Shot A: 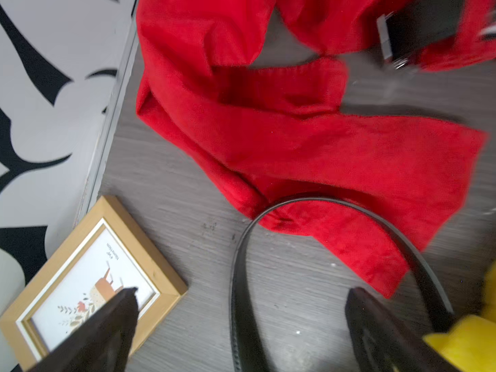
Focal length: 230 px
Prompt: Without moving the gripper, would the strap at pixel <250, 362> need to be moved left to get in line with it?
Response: yes

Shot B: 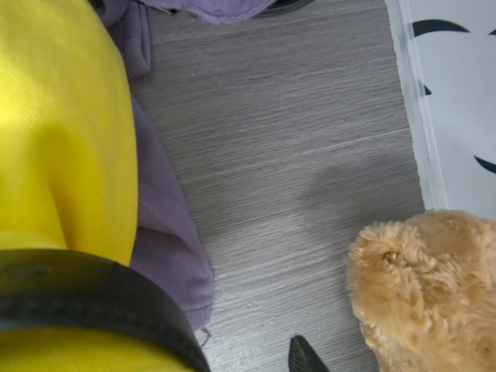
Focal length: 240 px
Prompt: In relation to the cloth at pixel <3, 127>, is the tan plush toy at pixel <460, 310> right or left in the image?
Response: right

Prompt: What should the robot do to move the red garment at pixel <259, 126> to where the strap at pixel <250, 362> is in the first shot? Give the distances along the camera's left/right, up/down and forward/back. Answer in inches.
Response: left: 0.3, down: 8.5, forward: 0.7

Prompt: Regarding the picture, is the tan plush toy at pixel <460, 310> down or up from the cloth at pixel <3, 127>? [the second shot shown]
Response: down

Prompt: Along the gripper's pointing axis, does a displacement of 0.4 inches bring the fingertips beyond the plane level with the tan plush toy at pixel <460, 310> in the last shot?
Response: no

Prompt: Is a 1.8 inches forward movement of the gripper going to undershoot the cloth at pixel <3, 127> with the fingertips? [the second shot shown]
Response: no

